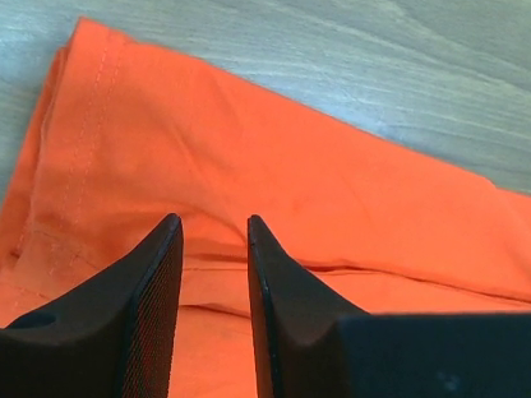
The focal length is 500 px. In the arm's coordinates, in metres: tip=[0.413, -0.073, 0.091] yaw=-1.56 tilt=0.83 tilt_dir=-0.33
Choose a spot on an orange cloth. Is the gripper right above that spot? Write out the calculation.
Orange cloth: at (143, 132)
Going straight down, the gripper lands at: (166, 194)
Gap right in the image ≈ -0.009 m
Gap up in the image ≈ 0.025 m
Image right, in the arm's axes = (cos(yaw), sin(yaw)) = (cos(-1.56), sin(-1.56)) = (0.011, -1.000)
Image up, in the arm's axes = (-sin(yaw), cos(yaw)) = (1.000, 0.011)
Move = gap right × image right + gap up × image up = -0.009 × (0.011, -1.000) + 0.025 × (1.000, 0.011) = (0.025, 0.009) m
Target = tip + move = (0.413, -0.073) + (0.025, 0.009) = (0.438, -0.064) m
Distance to move = √(0.025² + 0.009²) = 0.027 m
Lined up (within 0.02 m)? 0.027 ≥ 0.02, so no
